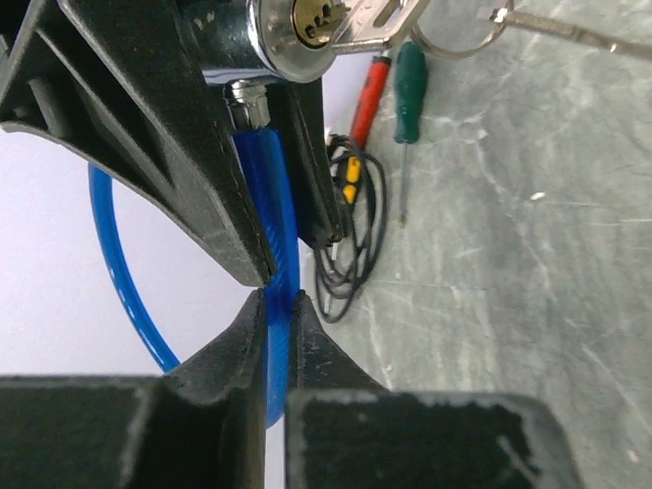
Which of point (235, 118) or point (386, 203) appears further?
point (386, 203)

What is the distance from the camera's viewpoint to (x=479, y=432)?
32 millimetres

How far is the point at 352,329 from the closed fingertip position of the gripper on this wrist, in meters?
0.312

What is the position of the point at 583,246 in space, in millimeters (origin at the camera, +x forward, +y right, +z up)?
(214, 122, -1)

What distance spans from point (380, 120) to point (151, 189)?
38.0 centimetres

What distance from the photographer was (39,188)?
561 mm

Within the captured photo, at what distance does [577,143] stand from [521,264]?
69 millimetres

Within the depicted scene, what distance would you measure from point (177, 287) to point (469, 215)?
0.419m

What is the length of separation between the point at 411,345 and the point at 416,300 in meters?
0.035

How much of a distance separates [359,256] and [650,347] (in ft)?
0.886

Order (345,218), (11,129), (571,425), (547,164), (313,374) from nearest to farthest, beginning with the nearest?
(313,374) → (11,129) → (571,425) → (547,164) → (345,218)

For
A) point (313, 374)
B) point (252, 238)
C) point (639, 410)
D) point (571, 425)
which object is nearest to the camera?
point (313, 374)

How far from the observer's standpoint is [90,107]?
0.419 ft

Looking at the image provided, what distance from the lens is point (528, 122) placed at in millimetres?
263

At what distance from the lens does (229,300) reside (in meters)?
0.605

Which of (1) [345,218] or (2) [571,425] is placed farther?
(1) [345,218]

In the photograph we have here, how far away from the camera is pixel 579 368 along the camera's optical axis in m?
0.204

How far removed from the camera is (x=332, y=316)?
50.6 centimetres

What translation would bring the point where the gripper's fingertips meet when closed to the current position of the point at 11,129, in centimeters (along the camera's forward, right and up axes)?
(0.1, -9.8, 5.9)

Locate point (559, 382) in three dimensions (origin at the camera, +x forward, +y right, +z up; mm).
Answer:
(213, 111, -66)

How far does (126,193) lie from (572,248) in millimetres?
557

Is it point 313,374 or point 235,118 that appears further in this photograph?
point 235,118

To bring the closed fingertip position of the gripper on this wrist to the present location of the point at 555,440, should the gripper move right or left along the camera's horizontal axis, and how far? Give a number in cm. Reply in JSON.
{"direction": "right", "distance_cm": 3.2}

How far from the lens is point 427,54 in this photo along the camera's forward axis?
1.293ft

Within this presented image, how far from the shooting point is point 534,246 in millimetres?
243

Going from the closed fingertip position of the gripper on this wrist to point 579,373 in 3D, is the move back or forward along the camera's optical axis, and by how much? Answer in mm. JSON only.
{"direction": "forward", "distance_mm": 55}

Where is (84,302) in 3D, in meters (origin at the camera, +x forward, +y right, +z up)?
(0.540, -0.308, -0.073)
